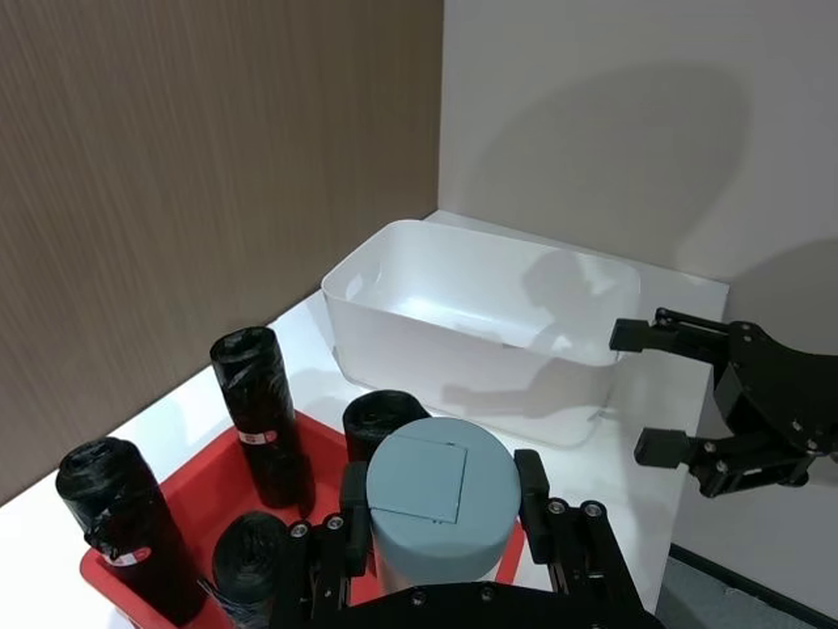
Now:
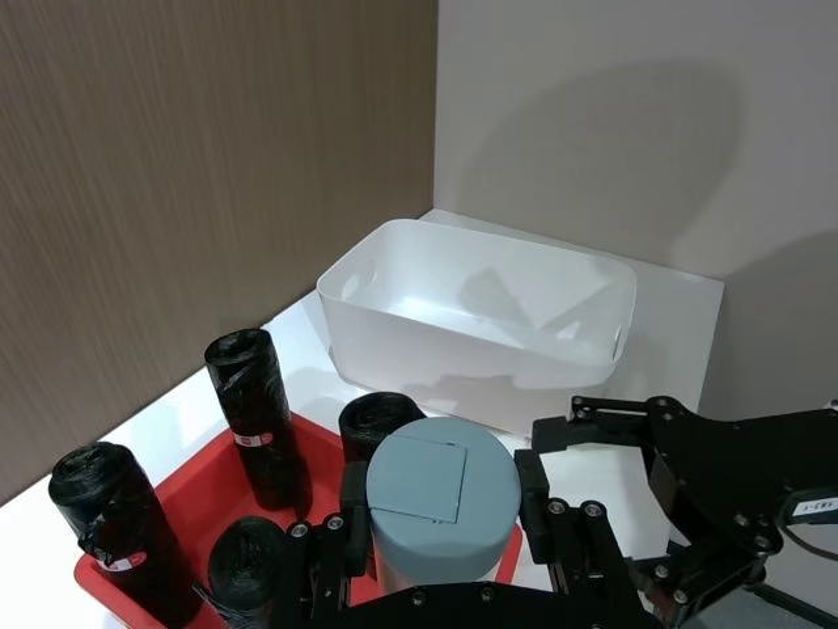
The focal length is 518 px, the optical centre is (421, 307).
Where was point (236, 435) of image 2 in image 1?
[240, 433]
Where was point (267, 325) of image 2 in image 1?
[272, 324]
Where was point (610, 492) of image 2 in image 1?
[610, 494]
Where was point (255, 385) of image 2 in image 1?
[260, 383]
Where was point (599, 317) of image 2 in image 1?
[602, 319]
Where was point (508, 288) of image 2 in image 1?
[512, 289]
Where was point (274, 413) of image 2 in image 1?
[278, 411]
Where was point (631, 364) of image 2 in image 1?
[635, 366]
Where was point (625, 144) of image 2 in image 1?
[629, 146]
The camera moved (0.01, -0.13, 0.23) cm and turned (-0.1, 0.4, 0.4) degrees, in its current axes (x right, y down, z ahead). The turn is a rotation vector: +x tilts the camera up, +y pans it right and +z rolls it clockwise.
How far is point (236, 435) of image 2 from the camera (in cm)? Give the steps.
Match in image 1: (240, 433)
Lens distortion: small
With the camera's turn undone = (240, 433) rotated by (0.1, -0.4, -0.4) degrees = (237, 434)
Disparity in x = 237 - 236 = 1 px, too small to triangulate
Estimated depth ≈ 38.0 cm
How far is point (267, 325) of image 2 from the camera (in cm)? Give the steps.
Match in image 1: (272, 324)
Lens distortion: small
With the camera's turn undone = (272, 324) rotated by (0.1, -0.4, -0.4) degrees = (268, 324)
Disparity in x = 268 - 267 = 1 px, too small to triangulate
Estimated depth ≈ 65.4 cm
